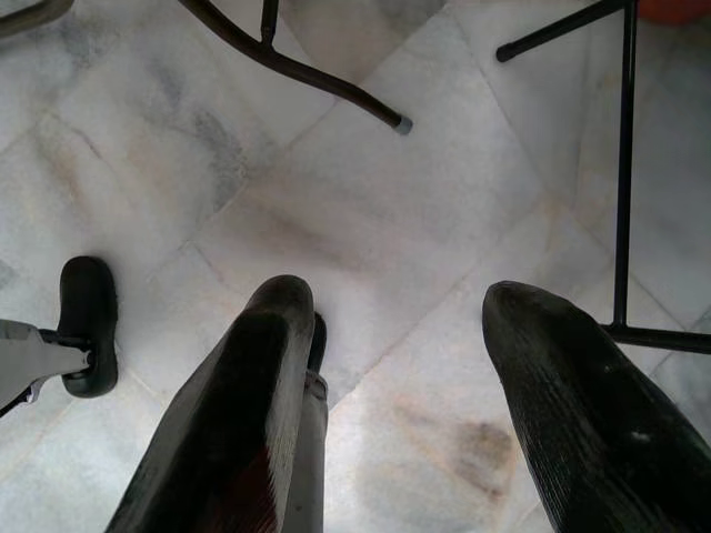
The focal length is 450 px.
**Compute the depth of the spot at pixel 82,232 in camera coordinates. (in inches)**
24.9

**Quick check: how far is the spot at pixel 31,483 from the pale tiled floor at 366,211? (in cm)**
59.9

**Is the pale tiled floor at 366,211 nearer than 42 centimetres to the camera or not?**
Nope

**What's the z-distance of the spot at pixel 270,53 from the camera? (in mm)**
526

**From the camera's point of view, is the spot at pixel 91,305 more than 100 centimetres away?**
Nope

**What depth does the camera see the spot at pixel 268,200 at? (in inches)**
25.7

